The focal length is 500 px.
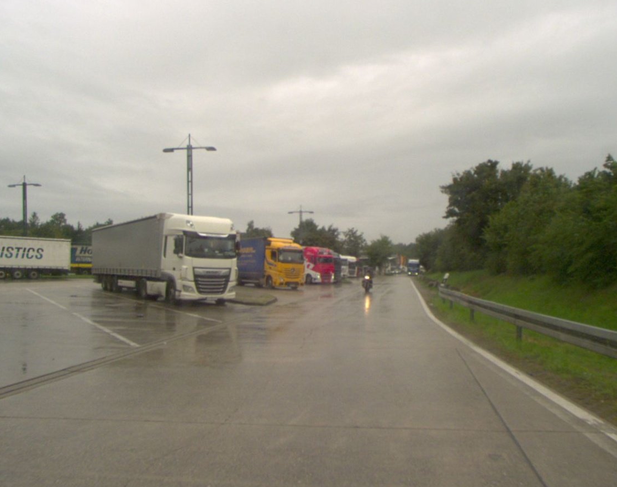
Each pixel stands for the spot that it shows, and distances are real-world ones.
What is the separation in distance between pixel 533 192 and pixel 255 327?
2118 cm

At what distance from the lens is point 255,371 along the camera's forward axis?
8.19 metres

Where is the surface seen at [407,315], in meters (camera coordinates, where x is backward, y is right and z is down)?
(-16.55, 3.35, 2.41)

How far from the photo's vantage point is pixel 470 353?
9127 mm

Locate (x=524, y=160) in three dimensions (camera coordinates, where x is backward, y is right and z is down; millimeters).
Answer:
(-36233, 15560, -5839)

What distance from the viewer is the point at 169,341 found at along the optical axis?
12.1m

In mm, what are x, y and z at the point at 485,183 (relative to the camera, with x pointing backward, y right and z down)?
(-35995, 12740, -4210)

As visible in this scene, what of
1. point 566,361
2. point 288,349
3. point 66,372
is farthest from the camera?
point 288,349

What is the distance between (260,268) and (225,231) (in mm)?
18581

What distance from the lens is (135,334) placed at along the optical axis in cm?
1332

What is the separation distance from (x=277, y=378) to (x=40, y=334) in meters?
7.98

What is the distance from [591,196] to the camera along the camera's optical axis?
16.0 meters

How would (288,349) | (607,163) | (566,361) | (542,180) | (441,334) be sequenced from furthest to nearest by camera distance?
(542,180) → (607,163) → (441,334) → (288,349) → (566,361)

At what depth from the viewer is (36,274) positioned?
47.5m

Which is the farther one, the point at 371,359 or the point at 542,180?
the point at 542,180

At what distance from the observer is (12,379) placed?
25.9 feet

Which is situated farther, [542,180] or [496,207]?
[496,207]

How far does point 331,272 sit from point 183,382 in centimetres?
4644

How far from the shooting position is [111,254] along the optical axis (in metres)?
29.9

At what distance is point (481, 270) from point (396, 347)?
31.7 metres

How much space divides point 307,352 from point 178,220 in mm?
13041

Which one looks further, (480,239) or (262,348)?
(480,239)

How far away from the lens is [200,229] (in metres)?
20.8
